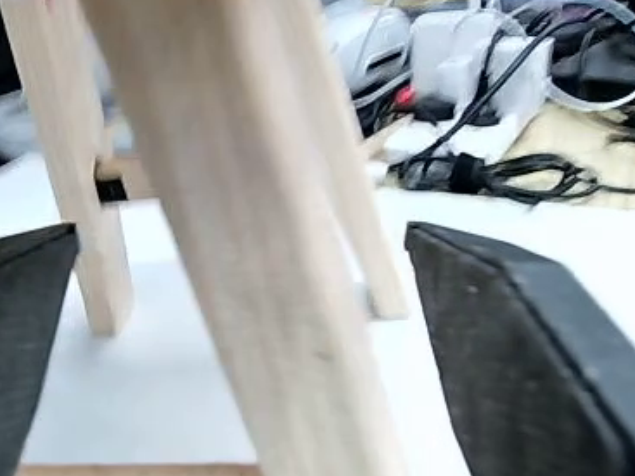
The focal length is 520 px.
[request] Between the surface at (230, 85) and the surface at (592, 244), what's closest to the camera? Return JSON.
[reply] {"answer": "surface at (230, 85)"}
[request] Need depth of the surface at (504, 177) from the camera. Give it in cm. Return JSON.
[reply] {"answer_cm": 43.4}
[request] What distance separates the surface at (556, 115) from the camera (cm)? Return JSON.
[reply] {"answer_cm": 56.0}
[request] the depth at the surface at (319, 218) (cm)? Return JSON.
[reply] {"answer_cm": 9.3}
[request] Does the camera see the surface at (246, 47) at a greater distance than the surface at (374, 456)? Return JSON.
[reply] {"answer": false}
